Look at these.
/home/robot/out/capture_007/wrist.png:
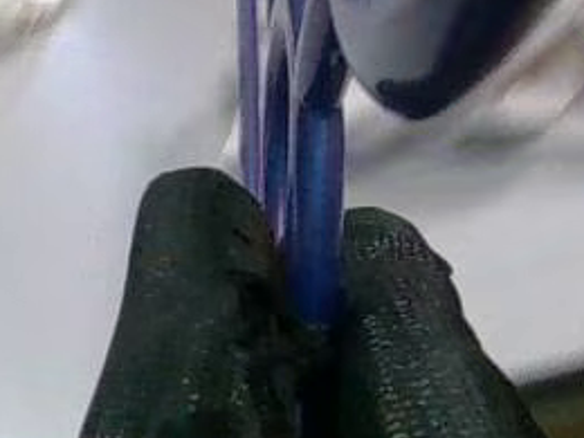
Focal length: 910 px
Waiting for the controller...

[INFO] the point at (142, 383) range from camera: 6.3 cm
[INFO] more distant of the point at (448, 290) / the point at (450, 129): The point at (450, 129)
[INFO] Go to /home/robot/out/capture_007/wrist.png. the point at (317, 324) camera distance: 7.5 cm
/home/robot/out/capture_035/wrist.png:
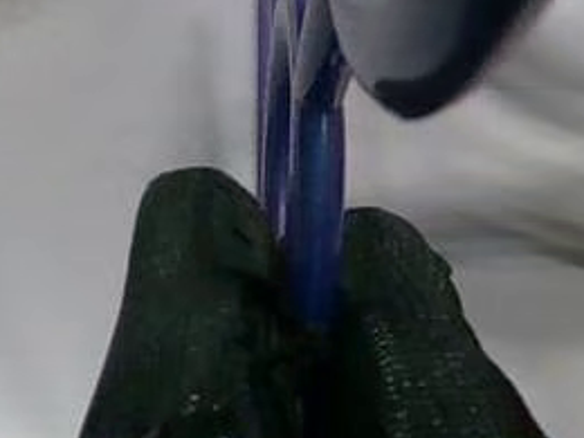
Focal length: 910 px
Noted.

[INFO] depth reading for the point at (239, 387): 6.3 cm
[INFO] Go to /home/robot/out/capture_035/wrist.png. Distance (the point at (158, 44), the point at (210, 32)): 2.2 cm
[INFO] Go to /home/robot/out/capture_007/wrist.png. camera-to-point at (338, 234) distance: 7.8 cm
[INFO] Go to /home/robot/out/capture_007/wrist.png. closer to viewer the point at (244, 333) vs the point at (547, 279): The point at (244, 333)
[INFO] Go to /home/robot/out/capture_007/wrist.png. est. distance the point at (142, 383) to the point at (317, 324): 1.8 cm
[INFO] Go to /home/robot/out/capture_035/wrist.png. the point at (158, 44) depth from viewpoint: 36.2 cm
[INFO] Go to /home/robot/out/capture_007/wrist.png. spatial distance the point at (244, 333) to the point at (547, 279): 24.7 cm
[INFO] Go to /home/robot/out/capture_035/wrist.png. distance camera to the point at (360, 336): 7.1 cm
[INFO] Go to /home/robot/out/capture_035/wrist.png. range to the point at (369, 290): 7.6 cm
